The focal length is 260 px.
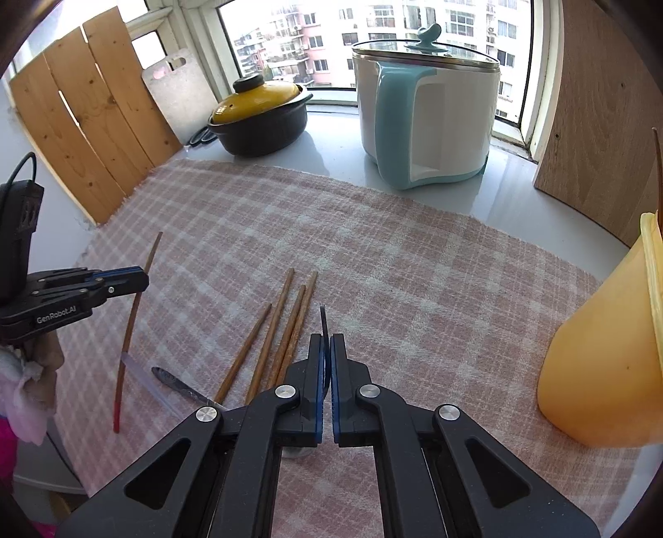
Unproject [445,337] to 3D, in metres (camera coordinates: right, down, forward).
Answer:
(0.090, 0.047, 0.174)

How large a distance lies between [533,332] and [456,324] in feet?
0.244

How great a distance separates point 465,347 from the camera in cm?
16.7

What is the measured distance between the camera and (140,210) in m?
0.358

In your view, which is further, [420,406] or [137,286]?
[137,286]

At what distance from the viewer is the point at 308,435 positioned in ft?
0.217

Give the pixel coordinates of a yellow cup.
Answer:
(601, 356)

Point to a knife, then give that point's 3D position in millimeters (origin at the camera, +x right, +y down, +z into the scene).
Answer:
(177, 385), at (-135, 99, 186)

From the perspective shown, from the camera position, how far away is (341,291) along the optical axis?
21.1cm

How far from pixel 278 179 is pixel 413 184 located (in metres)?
0.168

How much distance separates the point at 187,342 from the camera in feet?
0.682

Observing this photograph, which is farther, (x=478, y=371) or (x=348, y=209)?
(x=348, y=209)

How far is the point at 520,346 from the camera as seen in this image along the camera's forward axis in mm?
155

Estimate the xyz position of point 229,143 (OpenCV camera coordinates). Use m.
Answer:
(-0.149, -0.203, 0.335)

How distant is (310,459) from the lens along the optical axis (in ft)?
0.472

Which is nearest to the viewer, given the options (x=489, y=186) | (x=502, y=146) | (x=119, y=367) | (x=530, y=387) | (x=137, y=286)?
(x=530, y=387)

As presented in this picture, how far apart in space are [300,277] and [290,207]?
9.4 cm

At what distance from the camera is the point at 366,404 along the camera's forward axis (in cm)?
7.4
